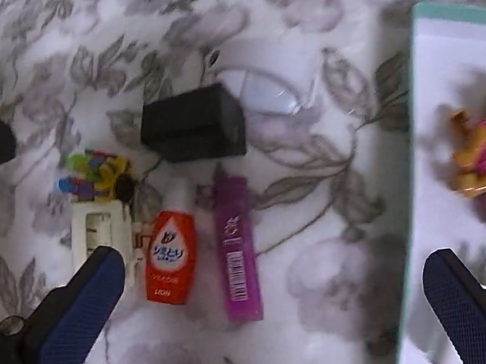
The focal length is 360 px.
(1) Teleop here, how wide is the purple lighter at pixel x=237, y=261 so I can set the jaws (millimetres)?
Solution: roughly 19mm
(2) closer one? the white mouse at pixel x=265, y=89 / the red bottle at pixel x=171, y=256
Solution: the red bottle
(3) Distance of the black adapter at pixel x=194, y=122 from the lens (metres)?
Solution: roughly 0.184m
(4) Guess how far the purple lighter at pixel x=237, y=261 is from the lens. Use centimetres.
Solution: roughly 18.1cm
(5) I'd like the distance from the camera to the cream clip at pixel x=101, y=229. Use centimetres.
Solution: roughly 18.8cm
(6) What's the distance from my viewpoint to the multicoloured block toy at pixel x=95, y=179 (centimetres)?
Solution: roughly 19.3cm
